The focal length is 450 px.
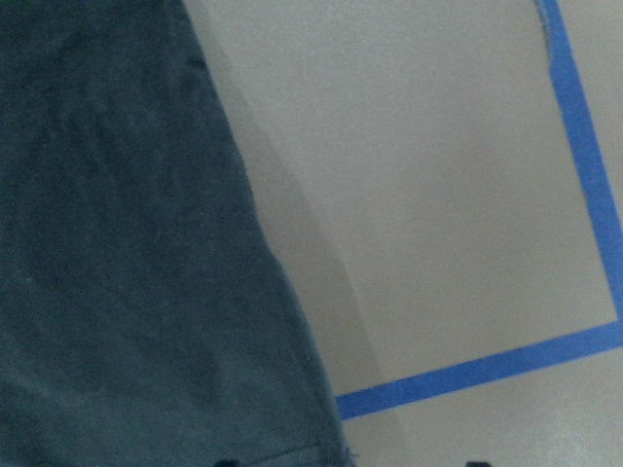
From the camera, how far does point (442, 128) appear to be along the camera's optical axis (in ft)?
0.562

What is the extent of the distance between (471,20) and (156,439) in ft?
0.669

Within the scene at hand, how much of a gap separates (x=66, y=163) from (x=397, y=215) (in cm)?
13.2

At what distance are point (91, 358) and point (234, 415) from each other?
0.062m

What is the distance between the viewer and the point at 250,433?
0.178 meters

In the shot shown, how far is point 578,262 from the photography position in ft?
0.556

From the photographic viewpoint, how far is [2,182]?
7.09 inches

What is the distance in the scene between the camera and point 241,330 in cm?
17.6

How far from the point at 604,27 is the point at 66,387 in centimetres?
24.9

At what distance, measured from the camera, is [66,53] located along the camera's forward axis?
175 mm

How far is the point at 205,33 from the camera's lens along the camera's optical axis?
0.577ft

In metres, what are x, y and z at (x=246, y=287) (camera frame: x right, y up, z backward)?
(-0.026, -0.022, -0.176)

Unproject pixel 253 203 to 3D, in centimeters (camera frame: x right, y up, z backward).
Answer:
(-2.3, 1.1, -17.6)

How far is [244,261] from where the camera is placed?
0.176 m

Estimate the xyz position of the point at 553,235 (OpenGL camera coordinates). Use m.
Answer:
(0.091, -0.001, -0.170)

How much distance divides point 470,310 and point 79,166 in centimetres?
16.3

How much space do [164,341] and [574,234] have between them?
0.163 metres

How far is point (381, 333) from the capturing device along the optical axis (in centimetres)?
17.5
